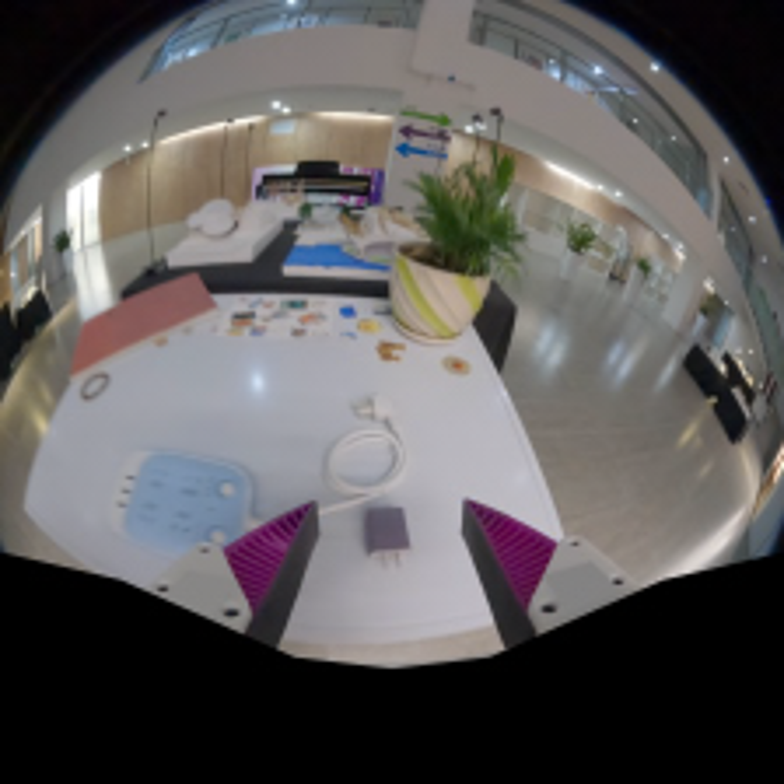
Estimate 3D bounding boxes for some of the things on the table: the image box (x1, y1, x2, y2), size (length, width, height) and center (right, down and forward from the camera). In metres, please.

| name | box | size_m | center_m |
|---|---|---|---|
| dark gray power adapter | [364, 508, 410, 564] | [0.048, 0.039, 0.023] | [-0.006, 0.140, 0.276] |

